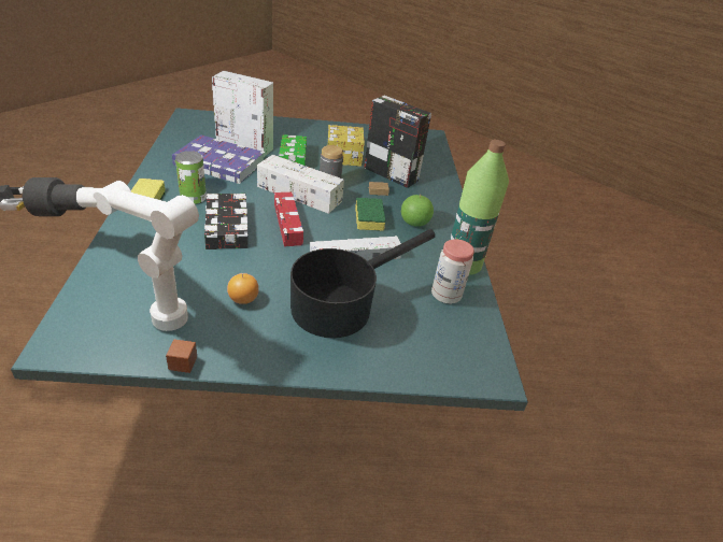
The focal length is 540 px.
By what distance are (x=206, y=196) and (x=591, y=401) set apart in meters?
1.51

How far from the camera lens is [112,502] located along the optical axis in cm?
149.0

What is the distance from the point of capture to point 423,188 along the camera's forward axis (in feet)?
5.09

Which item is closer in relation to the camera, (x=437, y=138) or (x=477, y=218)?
(x=477, y=218)

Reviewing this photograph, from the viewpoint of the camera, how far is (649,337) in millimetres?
2270

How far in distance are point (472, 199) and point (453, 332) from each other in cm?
28.3

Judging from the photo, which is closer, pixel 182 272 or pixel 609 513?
pixel 182 272

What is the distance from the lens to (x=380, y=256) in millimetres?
1116

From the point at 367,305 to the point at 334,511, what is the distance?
0.80 meters

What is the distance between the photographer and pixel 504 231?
2.77 metres

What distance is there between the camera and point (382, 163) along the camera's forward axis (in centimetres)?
156.0

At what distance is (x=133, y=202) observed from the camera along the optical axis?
3.147 ft

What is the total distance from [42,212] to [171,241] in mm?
409

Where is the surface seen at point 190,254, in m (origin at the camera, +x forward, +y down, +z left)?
(1.214, -0.038, 0.388)

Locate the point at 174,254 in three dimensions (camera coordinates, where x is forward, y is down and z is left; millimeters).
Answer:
(949, -30, 332)

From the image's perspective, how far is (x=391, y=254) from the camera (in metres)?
1.12

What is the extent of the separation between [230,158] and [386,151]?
0.44 metres

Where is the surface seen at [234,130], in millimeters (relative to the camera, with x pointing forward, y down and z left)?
(1580, -414, 376)

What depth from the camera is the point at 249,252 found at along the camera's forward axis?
1.24 m

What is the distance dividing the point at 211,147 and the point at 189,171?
10.55 inches
